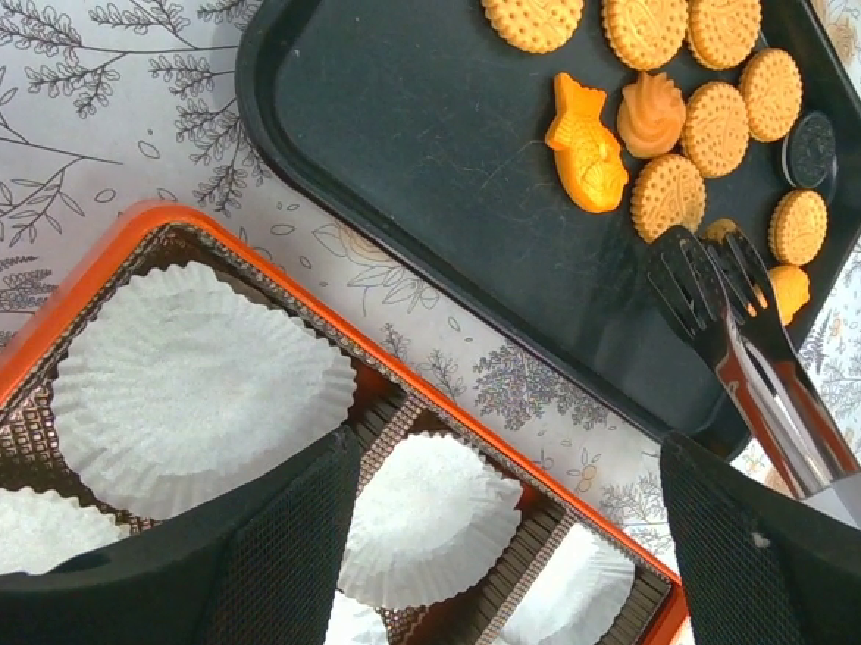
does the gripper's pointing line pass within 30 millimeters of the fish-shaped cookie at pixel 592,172 no
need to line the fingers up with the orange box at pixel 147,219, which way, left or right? left
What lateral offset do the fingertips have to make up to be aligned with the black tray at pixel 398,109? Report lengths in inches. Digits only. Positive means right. -1.8
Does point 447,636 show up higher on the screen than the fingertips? no
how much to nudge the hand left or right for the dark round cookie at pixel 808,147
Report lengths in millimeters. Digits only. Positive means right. 176
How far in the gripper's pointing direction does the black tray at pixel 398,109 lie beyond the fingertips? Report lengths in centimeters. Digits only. 15.8
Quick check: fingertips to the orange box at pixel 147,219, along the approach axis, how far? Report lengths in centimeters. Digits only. 5.5
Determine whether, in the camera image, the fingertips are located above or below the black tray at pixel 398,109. below
